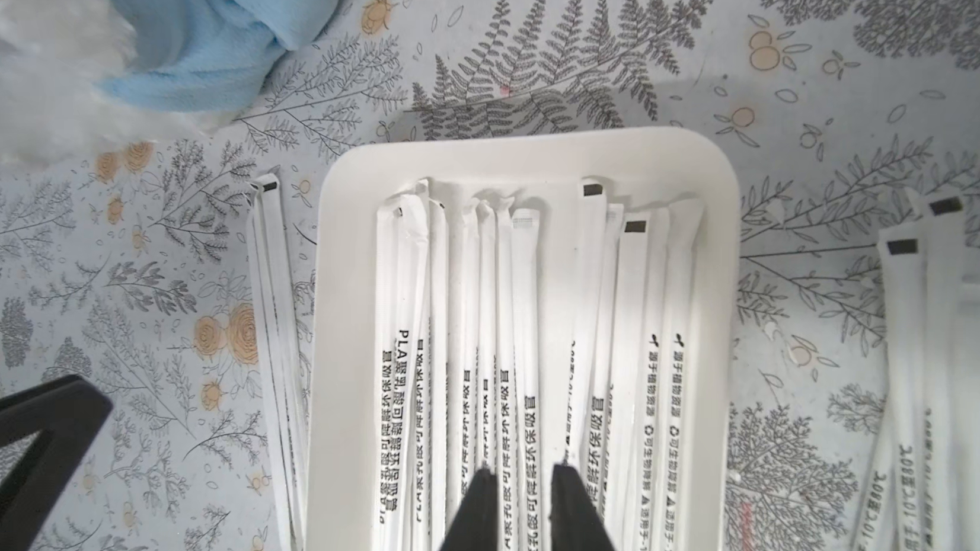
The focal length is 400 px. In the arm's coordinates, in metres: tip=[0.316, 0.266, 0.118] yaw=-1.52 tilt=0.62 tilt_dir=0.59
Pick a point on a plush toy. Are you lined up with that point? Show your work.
Plush toy: pixel (132, 23)
Where the gripper would land, going straight down: (596, 394)
Offset right in the image: about -0.169 m
Offset up in the image: about 0.143 m
Image right, in the arm's axes = (cos(yaw), sin(yaw)) = (cos(-1.52), sin(-1.52)) = (0.051, -0.999)
Image up, in the arm's axes = (-sin(yaw), cos(yaw)) = (0.999, 0.051)
Move = offset right * image right + offset up * image up = -0.169 * (0.051, -0.999) + 0.143 * (0.999, 0.051) = (0.134, 0.176) m
New position = tip + move = (0.316, 0.266) + (0.134, 0.176) = (0.450, 0.442) m
Distance to move = sqrt(0.134^2 + 0.176^2) = 0.221 m
Lined up (within 0.02 m)? 0.221 >= 0.02, so no
